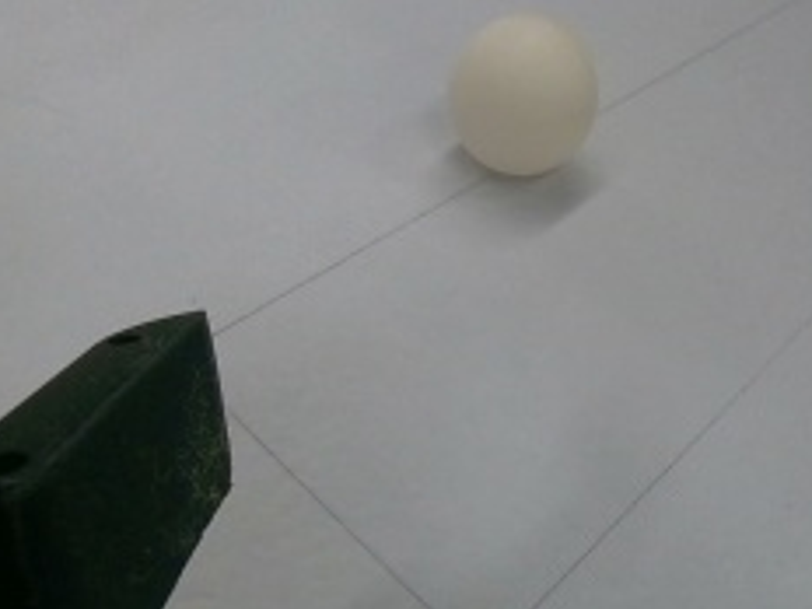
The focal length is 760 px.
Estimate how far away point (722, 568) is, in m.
0.149
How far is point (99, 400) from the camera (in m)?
0.072
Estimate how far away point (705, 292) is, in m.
0.196
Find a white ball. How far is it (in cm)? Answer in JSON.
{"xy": [523, 85], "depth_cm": 18.5}
